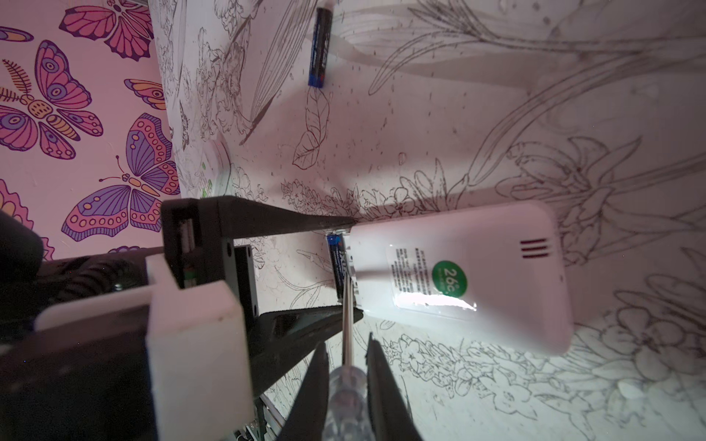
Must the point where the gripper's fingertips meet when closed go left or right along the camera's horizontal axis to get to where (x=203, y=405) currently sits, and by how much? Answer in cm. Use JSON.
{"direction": "left", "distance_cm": 3.2}

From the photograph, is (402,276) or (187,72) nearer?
(402,276)

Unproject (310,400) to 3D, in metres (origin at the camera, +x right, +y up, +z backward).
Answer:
(-0.009, -0.045, -0.064)

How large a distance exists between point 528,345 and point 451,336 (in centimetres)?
4.5

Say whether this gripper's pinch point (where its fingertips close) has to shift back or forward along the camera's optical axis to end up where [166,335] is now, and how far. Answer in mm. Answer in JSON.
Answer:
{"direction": "back", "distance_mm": 41}

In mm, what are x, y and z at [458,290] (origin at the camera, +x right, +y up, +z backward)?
(47, -30, -106)

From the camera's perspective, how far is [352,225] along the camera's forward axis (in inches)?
6.64

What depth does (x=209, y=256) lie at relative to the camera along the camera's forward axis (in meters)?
0.125

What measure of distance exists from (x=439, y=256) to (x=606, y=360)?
0.211ft

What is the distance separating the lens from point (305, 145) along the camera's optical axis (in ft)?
0.659

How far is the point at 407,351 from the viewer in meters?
0.155

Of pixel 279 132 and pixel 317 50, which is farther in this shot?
pixel 279 132

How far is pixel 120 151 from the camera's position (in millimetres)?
566

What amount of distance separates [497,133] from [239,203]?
0.124 m

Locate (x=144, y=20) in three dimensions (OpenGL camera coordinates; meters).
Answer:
(-0.480, 0.433, -0.590)

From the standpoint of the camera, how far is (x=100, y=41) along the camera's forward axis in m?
0.540

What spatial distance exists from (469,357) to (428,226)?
0.228 ft

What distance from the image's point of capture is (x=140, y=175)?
0.590m

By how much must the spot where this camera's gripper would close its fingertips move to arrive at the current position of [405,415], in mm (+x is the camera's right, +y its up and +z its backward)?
(15, 6, 35)

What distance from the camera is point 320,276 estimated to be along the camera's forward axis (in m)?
0.213

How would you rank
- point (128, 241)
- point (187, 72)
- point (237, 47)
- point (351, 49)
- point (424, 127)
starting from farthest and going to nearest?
1. point (128, 241)
2. point (187, 72)
3. point (237, 47)
4. point (351, 49)
5. point (424, 127)

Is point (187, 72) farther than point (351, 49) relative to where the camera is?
Yes

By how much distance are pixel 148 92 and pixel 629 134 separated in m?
0.807

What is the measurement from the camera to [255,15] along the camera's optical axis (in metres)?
0.228

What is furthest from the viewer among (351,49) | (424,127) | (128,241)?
(128,241)

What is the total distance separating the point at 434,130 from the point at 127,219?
2.348 feet

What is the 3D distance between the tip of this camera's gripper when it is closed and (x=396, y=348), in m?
0.081
